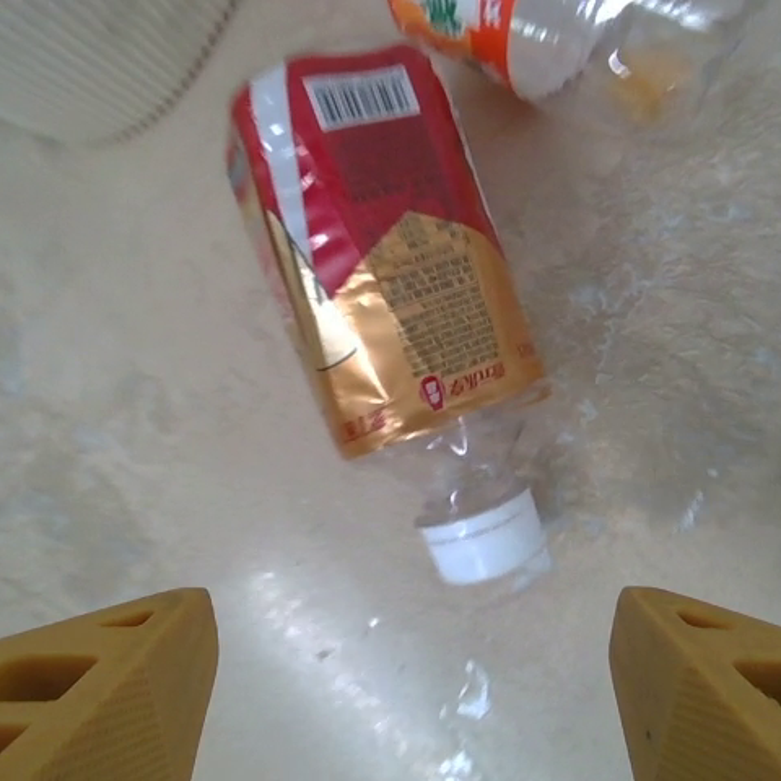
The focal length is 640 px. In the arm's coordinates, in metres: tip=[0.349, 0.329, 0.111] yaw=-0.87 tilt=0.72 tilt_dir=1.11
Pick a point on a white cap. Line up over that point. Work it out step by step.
White cap: pixel (475, 549)
Spot straight below the gripper: (505, 573)
Gap right in the image ≈ -0.006 m
Gap up in the image ≈ 0.007 m
Image right, in the arm's axes = (cos(yaw), sin(yaw)) = (cos(-0.87), sin(-0.87)) = (0.645, -0.764)
Image up, in the arm's axes = (-sin(yaw), cos(yaw)) = (0.764, 0.645)
Move = gap right × image right + gap up × image up = -0.006 × (0.645, -0.764) + 0.007 × (0.764, 0.645) = (0.001, 0.009) m
Target = tip + move = (0.349, 0.329) + (0.001, 0.009) = (0.350, 0.338) m
Distance to move = √(0.001² + 0.009²) = 0.009 m
Already lined up (within 0.02 m)? 0.009 < 0.02, so yes
